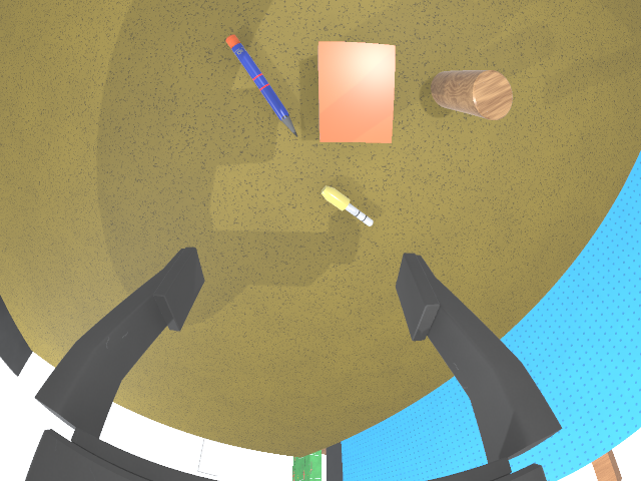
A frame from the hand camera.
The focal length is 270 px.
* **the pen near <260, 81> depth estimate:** 164 millimeters
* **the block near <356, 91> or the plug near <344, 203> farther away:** The plug
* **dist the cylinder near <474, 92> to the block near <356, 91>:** 69 millimeters
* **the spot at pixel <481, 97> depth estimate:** 118 millimeters
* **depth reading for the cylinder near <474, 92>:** 117 millimeters
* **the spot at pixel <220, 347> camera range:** 339 millimeters
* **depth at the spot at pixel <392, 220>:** 235 millimeters
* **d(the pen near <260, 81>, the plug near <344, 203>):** 115 millimeters
